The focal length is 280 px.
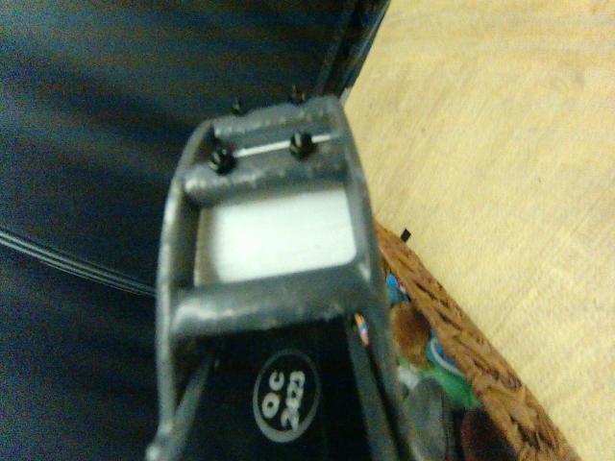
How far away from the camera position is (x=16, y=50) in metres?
0.495

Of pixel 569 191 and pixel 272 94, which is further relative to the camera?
pixel 272 94

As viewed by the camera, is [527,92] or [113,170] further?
[113,170]

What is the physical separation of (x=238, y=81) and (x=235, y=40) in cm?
8.1

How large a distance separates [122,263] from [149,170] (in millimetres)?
228

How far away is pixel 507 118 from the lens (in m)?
0.244

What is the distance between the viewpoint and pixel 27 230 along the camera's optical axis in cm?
57.6

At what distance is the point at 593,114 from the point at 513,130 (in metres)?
0.056

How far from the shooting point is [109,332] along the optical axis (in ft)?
2.096

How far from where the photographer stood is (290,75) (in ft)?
2.155

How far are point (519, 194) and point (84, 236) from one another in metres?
0.738

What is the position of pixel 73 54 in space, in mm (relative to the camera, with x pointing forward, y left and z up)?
(523, 399, 309)

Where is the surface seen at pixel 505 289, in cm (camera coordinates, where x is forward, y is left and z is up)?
(20.0, -16.2, -5.4)

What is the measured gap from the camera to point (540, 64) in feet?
0.757

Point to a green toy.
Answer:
[459,393]

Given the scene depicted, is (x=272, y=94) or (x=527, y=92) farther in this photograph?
(x=272, y=94)

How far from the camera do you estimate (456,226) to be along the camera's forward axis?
0.258 metres

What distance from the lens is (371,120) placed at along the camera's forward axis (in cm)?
50.7
